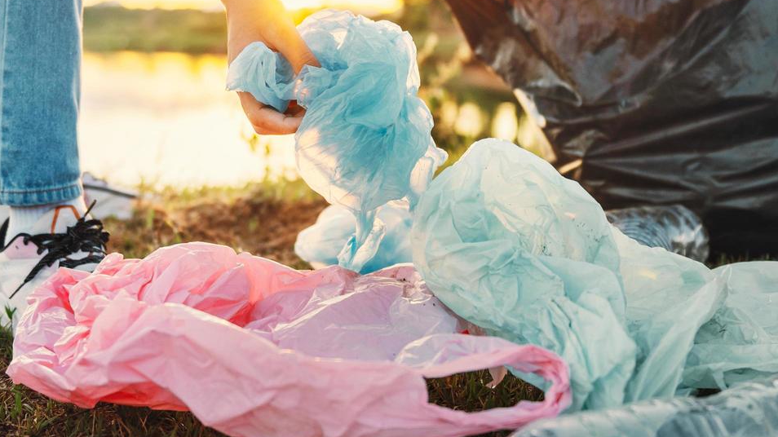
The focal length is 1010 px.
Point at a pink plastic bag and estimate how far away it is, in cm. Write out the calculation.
Pixel: (271, 354)
Edges: (21, 320), (564, 392)
Size in the image = √((564 - 21)² + (392 - 320)²) = 548 px
Real size ≈ 42.8 cm
Depth = focal length × real size / size in the image = 1010 × 42.8 / 548 = 78.9 cm
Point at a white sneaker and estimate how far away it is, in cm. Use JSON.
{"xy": [92, 195], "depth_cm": 153.9}
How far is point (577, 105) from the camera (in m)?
1.36
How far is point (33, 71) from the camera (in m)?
1.03
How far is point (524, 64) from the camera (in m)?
1.44
